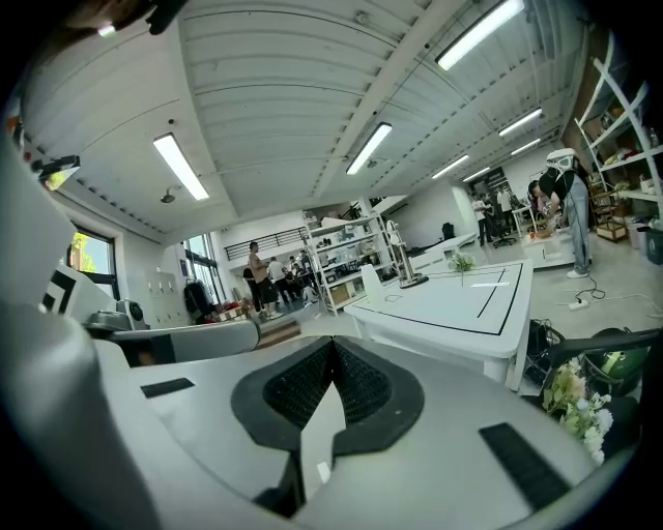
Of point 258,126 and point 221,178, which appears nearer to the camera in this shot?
point 258,126

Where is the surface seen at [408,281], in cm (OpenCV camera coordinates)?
(44.4, 13.2, 88.2)

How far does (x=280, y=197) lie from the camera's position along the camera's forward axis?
3.377m

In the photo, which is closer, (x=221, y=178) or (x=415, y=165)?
(x=221, y=178)

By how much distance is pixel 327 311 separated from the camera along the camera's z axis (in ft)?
11.561

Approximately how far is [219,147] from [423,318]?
8.396 feet

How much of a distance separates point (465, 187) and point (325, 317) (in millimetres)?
6473

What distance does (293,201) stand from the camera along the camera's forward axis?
364.1 centimetres

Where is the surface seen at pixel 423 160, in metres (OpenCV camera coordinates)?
(2.355, -2.612, 3.440)

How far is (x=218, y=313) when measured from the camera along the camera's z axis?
3.805 metres

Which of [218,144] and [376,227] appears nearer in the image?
[218,144]

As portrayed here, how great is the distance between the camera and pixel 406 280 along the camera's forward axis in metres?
0.904

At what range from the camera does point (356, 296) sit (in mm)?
3368

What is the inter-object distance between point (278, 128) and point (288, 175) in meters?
1.126

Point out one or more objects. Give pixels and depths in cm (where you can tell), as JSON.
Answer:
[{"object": "vase", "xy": [372, 282], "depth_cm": 65.1}, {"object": "flowers", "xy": [575, 399]}]

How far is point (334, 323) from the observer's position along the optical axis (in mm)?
2729

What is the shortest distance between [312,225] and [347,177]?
1.439m

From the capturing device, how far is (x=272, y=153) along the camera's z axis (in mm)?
2000
